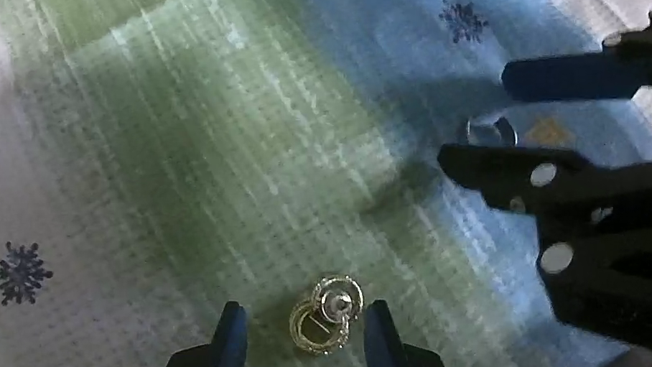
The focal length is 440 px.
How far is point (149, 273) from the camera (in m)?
0.130
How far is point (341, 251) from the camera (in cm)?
13.7
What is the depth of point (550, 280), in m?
0.075
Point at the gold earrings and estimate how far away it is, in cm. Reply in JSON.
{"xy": [327, 314], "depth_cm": 13.3}
